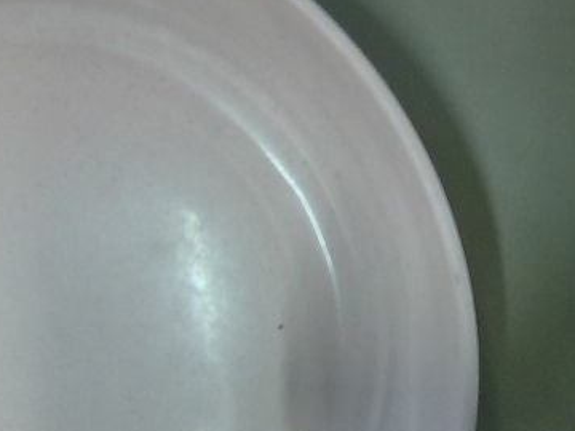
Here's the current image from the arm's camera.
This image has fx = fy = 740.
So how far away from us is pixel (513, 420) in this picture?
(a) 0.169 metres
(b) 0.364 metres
a
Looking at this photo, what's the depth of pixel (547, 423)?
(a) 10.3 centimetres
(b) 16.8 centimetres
b
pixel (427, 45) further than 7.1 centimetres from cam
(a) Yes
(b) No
a
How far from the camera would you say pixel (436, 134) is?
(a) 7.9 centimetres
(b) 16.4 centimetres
b
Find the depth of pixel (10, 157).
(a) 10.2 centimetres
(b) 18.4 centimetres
b
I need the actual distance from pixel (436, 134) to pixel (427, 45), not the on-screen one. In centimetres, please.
2.0 centimetres.
